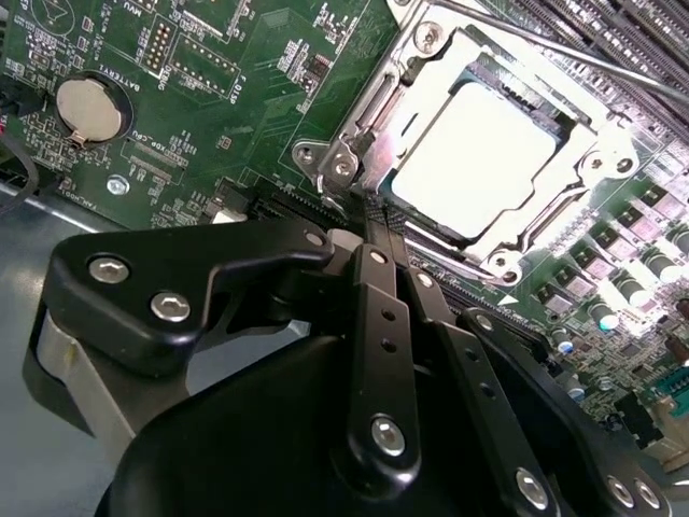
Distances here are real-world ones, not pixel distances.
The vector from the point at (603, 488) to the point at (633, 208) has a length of 0.114 m.
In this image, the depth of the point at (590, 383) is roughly 0.204 m.
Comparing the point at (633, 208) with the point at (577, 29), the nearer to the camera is the point at (577, 29).
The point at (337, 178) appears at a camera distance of 0.145 m.
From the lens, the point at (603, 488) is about 0.075 m away.
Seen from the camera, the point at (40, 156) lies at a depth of 0.149 m.
